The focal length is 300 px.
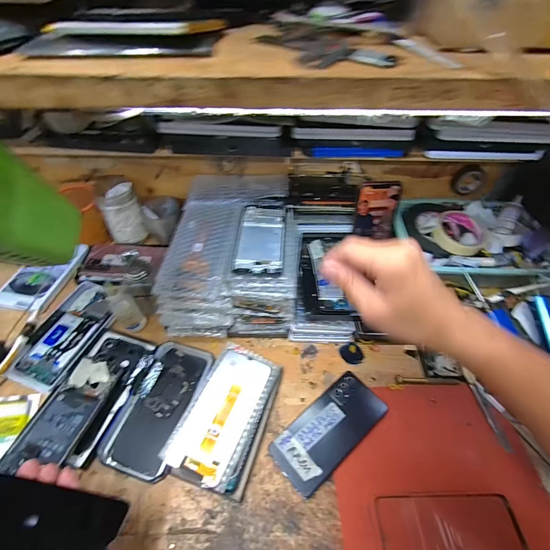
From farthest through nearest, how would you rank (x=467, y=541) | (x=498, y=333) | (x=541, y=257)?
(x=541, y=257)
(x=467, y=541)
(x=498, y=333)

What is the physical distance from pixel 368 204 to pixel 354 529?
0.457 metres

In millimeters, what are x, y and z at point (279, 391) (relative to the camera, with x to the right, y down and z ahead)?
(6, 171, 446)

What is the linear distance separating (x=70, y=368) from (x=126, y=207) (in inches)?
11.48

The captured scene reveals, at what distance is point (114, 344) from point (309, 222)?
39.2 cm

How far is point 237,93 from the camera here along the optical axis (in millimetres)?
171

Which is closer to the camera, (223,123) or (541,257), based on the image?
(223,123)

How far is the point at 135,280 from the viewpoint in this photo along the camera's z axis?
1.533ft

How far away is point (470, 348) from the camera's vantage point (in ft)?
0.837

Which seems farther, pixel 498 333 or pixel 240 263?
pixel 240 263

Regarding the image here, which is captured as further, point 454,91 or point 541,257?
point 541,257

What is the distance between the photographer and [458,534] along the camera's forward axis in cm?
34.4

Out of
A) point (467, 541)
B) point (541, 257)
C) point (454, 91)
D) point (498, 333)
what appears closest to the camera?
point (454, 91)

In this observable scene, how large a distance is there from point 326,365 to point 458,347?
9.47 inches

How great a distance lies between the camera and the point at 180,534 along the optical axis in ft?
1.116

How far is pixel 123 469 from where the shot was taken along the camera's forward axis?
1.229 feet

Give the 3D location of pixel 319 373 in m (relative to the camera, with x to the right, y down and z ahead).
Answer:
(0.069, 0.152, 0.465)

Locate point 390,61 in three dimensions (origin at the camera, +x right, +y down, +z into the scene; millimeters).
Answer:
(68, -125, 177)

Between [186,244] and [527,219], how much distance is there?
2.092 ft

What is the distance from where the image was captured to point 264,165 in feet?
1.904

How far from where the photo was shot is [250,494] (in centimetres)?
36.6

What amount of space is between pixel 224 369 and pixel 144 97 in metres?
0.350

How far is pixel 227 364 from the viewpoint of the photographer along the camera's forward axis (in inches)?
17.21
